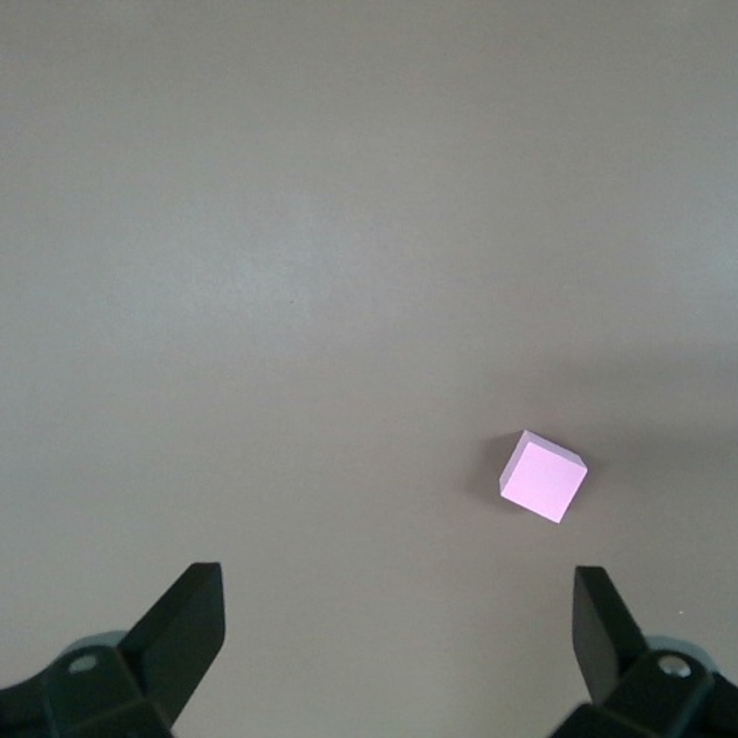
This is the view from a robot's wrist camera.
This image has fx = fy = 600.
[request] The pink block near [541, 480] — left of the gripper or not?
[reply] Nope.
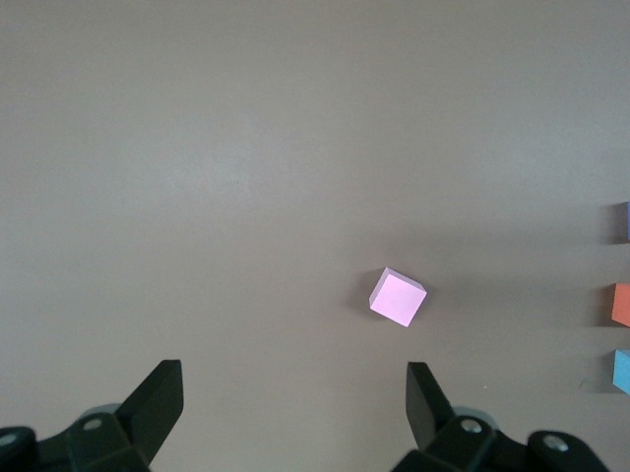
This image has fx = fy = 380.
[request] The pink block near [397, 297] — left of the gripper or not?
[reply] Nope.
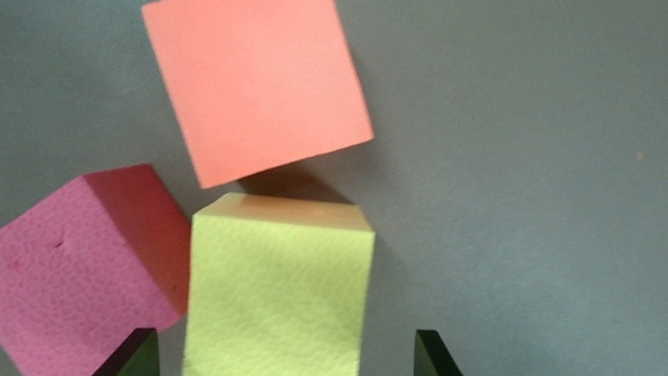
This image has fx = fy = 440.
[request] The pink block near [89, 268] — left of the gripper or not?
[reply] Yep.
